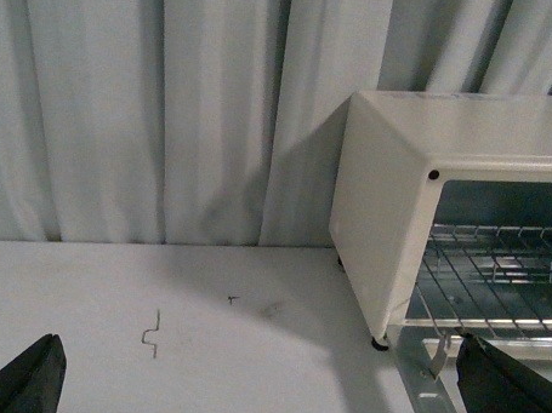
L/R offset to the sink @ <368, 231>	not in this picture
